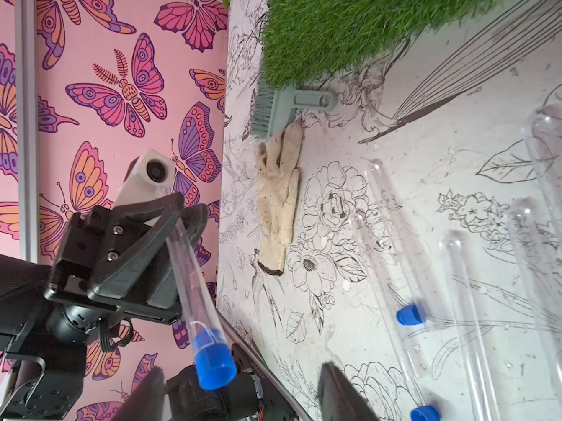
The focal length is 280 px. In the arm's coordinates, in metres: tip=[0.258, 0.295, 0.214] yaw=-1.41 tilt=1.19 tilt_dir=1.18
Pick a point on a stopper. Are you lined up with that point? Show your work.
Stopper: at (212, 368)
Spot straight below the gripper: (532, 316)
Offset right in the picture ≈ -0.024 m
Offset up in the picture ≈ -0.003 m
Picture right, in the arm's axes = (cos(yaw), sin(yaw)) = (cos(-1.41), sin(-1.41)) = (0.160, -0.987)
Picture up, in the arm's axes = (-sin(yaw), cos(yaw)) = (0.987, 0.160)
Move = offset right × picture right + offset up × picture up = -0.024 × (0.160, -0.987) + (-0.003) × (0.987, 0.160) = (-0.007, 0.023) m
Target = tip + move = (0.258, 0.295) + (-0.007, 0.023) = (0.251, 0.318) m
Length of the move = √((-0.007)² + 0.023²) = 0.024 m
Lined up (within 0.02 m)? 0.024 ≥ 0.02, so no
